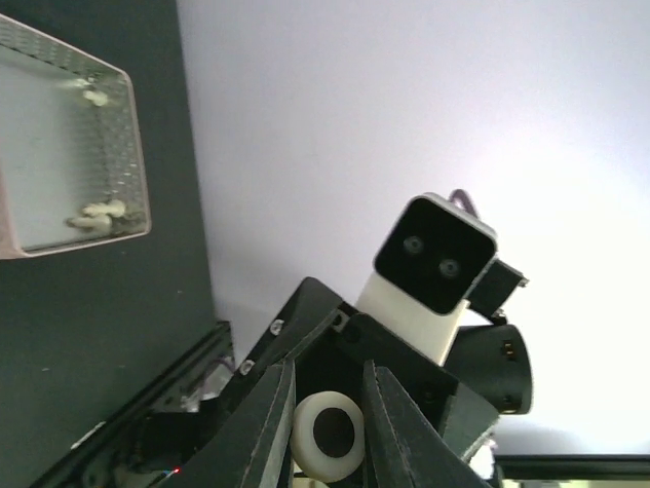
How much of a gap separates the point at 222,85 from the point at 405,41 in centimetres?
31.9

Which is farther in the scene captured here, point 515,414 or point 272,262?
point 272,262

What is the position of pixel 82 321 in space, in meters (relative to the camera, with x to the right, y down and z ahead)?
(-0.241, 0.077, 0.399)

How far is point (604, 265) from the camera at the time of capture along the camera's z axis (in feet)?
2.15

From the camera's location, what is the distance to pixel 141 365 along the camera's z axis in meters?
0.49

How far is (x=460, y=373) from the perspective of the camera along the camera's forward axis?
0.24 m

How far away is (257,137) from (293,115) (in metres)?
0.07

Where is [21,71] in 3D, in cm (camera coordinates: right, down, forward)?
(-26.2, -14.9, 34.6)

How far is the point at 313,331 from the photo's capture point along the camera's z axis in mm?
142

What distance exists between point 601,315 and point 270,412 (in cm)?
77.3

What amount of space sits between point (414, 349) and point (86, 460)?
0.38m

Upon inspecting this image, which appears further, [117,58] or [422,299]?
[117,58]

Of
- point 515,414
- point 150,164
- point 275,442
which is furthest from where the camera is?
point 150,164

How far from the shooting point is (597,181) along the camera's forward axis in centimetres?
63.8

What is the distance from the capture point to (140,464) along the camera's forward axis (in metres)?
0.44

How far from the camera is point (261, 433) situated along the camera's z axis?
2.38 inches

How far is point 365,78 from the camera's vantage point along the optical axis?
673mm

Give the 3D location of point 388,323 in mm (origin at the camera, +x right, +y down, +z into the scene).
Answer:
(28, 35, 178)

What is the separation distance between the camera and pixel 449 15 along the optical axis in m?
0.64

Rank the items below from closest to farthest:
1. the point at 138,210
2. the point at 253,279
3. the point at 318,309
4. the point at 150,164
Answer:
the point at 318,309
the point at 138,210
the point at 150,164
the point at 253,279

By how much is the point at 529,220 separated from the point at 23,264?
679 millimetres

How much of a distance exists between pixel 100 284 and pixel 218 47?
18.53 inches

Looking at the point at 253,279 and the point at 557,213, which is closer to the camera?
the point at 557,213
